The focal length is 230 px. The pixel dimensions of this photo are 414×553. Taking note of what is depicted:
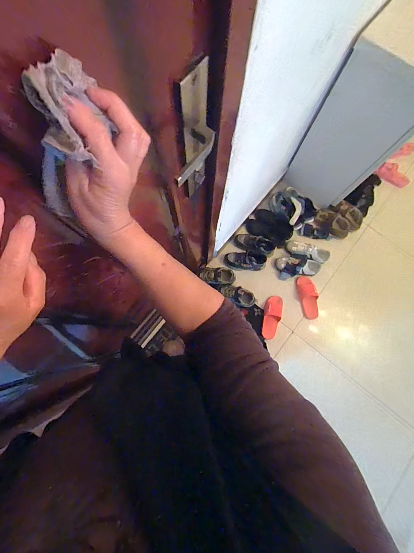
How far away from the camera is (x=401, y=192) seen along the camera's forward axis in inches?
49.37

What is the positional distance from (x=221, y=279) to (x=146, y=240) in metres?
0.935

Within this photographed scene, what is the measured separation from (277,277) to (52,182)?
1.195 metres

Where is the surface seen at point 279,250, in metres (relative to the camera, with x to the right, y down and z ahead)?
(0.392, -0.140, 1.264)

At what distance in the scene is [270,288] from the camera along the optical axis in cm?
129.0

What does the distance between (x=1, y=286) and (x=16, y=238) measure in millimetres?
46

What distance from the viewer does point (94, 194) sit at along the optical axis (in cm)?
23.1

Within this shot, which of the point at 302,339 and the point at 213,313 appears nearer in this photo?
the point at 213,313

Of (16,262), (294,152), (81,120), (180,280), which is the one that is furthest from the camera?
(294,152)

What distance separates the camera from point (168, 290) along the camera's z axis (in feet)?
0.964

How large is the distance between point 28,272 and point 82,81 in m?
0.184

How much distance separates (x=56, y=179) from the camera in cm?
23.4

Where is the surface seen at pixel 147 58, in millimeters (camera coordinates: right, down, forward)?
(-82, -304, 323)

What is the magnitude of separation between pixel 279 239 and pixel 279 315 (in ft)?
1.375

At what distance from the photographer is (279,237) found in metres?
1.306

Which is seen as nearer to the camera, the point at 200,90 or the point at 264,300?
the point at 200,90

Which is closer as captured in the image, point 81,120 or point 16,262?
point 81,120

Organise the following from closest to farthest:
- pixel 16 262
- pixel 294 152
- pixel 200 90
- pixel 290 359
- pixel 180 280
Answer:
pixel 16 262, pixel 180 280, pixel 200 90, pixel 294 152, pixel 290 359

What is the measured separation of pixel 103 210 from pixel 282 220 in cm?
120.3

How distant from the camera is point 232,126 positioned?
0.452 m

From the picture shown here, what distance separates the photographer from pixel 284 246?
131.9cm

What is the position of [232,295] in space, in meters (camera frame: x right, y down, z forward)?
(0.133, 0.096, 1.202)

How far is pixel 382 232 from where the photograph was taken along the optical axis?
122.5cm
